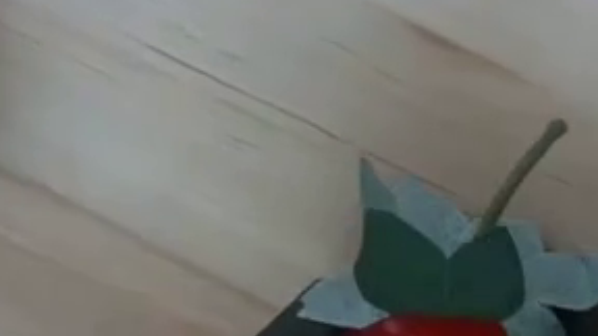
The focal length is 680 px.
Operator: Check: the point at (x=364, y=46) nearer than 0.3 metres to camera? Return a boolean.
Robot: True
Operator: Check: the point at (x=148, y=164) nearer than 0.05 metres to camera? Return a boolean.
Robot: False
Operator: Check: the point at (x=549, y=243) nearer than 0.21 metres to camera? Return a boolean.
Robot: True
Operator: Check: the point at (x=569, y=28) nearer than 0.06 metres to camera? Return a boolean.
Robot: False
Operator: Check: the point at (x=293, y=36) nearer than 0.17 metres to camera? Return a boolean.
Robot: True
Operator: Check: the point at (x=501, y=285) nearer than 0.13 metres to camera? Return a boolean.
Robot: True
